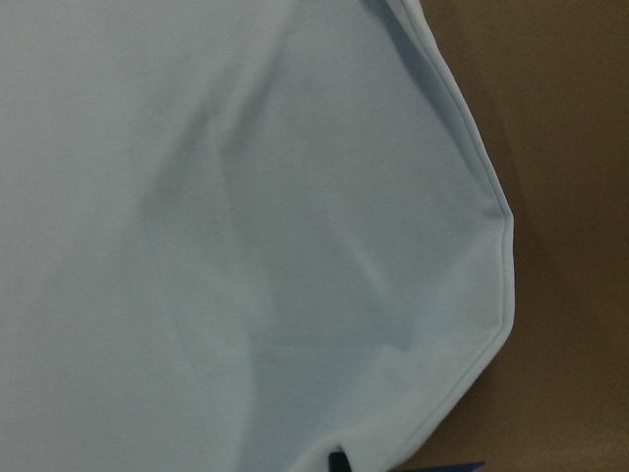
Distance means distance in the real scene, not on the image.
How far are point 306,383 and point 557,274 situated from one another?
0.138 m

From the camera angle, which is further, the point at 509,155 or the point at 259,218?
the point at 259,218

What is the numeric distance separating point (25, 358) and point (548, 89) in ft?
1.085

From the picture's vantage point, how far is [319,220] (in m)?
0.243

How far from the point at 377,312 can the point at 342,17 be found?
0.159 meters

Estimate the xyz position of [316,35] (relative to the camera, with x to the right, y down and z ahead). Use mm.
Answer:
(1, -108, 246)

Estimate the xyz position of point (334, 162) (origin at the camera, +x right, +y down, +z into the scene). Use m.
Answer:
(0.010, -0.038, 0.242)

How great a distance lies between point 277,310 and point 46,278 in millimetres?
145

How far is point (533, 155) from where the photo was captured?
0.741 ft

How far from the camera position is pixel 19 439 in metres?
0.273

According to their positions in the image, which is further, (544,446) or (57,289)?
(57,289)

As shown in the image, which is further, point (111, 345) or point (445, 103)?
point (111, 345)

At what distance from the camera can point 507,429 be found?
0.222m

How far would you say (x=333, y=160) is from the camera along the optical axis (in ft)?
0.796

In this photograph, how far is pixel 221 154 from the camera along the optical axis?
255 mm

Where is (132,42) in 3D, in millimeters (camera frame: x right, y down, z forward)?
(-109, -114, 269)

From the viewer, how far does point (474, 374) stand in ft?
0.727

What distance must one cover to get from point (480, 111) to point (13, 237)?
0.284m

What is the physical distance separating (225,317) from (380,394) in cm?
9.3

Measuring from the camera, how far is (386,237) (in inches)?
9.29

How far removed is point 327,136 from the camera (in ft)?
0.798
